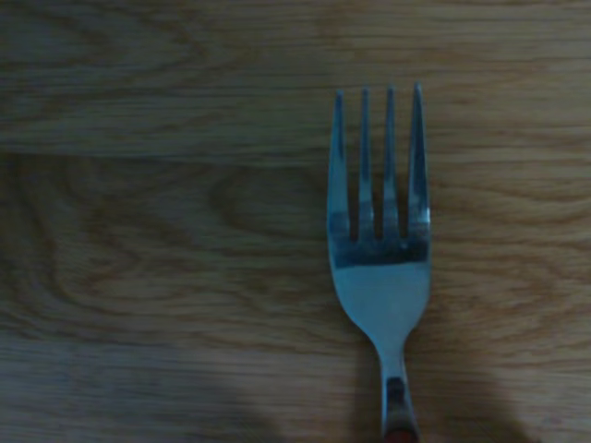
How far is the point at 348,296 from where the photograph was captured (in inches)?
5.83

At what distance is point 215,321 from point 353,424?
0.046 meters

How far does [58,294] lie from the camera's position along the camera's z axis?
153mm

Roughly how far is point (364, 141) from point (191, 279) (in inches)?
2.43

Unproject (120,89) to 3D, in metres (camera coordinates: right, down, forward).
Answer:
(-0.053, -0.039, 0.160)

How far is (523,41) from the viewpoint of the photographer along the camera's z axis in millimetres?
161

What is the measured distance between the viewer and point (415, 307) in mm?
147

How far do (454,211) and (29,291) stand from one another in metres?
0.120

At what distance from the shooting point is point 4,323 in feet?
0.500

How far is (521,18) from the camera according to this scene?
0.532 ft

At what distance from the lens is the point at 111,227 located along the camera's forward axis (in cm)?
15.5

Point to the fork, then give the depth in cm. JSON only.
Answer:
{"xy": [380, 268], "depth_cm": 14.9}

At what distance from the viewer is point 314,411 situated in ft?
0.488

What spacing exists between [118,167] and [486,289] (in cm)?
10.8

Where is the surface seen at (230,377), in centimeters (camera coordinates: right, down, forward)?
(-2.0, 4.1, 15.0)
